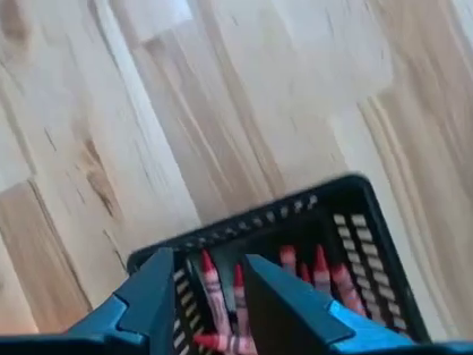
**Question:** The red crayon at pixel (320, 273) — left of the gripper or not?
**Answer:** nope

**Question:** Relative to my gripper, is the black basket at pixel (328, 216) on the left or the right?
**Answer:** right

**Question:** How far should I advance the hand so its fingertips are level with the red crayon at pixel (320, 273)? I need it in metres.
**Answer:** 0.077

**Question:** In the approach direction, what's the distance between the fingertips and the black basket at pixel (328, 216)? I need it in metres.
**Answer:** 0.088

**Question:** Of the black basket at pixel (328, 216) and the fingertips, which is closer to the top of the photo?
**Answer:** the black basket at pixel (328, 216)

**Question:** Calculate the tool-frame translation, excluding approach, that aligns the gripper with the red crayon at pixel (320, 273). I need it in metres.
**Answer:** right by 0.063 / down by 0.049

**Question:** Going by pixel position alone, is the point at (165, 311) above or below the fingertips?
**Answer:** below

